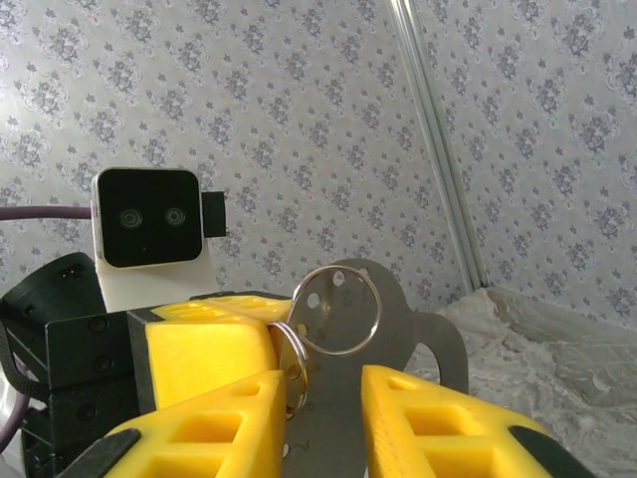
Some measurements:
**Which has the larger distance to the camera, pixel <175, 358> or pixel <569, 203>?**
The farther one is pixel <569, 203>.

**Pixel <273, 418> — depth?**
Estimated at 7.4 cm.

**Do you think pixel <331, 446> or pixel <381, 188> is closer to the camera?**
Should be pixel <331, 446>.

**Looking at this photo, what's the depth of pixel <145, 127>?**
It's 65.2 cm away.

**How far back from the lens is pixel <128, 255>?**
Close to 16.5 cm.

